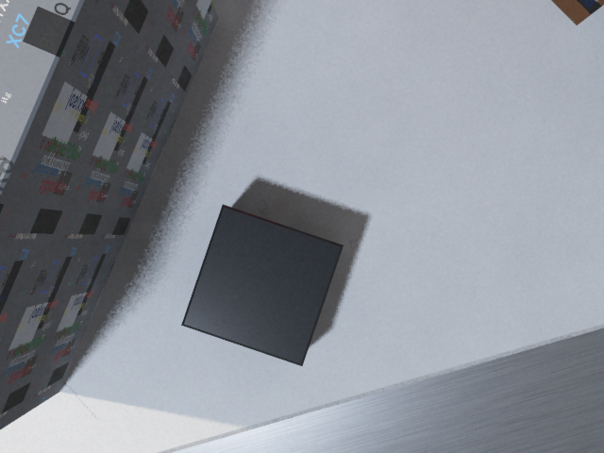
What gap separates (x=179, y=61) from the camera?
15.11 inches

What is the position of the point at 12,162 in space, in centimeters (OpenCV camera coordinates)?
(-6.2, -1.4, 23.7)

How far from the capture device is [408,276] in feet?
1.410

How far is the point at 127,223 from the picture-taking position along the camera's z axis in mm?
420

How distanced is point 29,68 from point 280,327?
172 mm

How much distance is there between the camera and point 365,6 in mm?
431

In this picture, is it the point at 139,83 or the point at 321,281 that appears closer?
the point at 139,83

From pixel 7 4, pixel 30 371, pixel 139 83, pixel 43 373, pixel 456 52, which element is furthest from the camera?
pixel 456 52

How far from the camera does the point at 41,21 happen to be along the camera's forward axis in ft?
0.776

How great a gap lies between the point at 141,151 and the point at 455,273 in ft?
0.437

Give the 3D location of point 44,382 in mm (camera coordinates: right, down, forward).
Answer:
(-91, 55, 387)

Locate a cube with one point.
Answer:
[262, 285]

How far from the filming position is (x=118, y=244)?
16.52 inches

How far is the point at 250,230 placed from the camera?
385mm

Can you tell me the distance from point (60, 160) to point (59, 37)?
47mm

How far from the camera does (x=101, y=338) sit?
16.91 inches

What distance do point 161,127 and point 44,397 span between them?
0.354 ft

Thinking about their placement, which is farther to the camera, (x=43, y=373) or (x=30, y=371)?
(x=43, y=373)
